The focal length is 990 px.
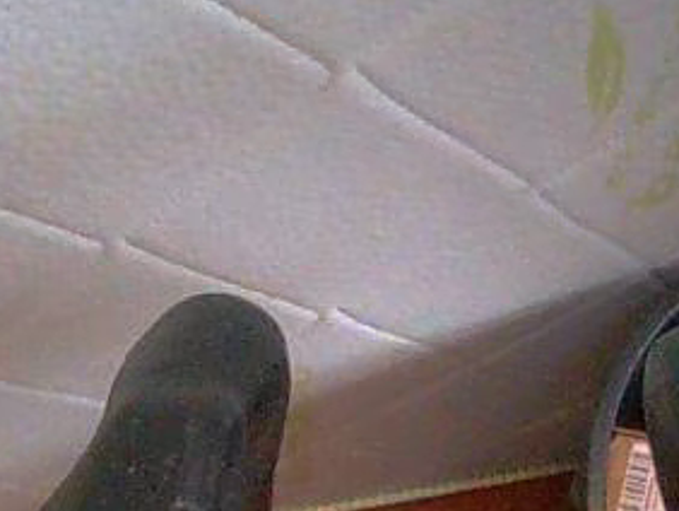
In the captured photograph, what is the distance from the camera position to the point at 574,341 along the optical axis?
489 mm

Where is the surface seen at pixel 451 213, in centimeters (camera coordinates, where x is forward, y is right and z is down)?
(36.8, 4.3, -1.5)

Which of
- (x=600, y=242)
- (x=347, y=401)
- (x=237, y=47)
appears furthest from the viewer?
(x=347, y=401)

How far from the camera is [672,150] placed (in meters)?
0.359

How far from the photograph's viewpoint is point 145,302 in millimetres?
383

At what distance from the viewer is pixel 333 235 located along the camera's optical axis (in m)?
0.367

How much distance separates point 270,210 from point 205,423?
0.888ft

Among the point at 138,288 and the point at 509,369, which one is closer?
the point at 138,288

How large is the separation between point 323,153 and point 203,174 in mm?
40

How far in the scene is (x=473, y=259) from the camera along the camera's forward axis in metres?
0.402

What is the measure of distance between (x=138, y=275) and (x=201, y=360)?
28.7cm

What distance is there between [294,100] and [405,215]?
0.274 ft

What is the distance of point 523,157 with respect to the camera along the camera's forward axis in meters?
0.346

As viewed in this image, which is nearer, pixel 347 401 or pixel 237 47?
pixel 237 47

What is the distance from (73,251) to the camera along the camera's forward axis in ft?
1.135

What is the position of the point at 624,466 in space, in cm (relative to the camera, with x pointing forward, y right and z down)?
(51.1, 15.4, 11.4)

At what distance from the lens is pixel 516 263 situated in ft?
1.347

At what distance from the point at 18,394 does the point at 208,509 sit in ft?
1.281

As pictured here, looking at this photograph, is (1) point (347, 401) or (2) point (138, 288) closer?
(2) point (138, 288)

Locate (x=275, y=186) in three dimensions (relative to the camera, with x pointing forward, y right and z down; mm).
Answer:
(333, -21, -23)

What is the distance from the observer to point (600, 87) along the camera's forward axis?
1.049 ft

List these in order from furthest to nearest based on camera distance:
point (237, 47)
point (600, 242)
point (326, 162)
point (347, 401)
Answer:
point (347, 401), point (600, 242), point (326, 162), point (237, 47)

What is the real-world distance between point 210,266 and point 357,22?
0.425ft
